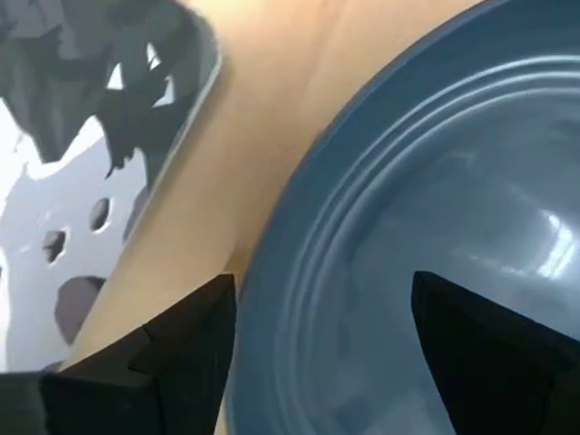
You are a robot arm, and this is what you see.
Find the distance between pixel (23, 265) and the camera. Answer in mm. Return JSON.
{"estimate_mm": 129}
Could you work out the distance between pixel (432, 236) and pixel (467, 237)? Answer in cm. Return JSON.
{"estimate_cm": 1.4}
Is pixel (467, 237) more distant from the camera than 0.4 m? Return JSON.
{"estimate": false}
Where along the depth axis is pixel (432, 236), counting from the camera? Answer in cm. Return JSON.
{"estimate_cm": 15.4}
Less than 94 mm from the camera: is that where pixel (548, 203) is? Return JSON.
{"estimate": false}
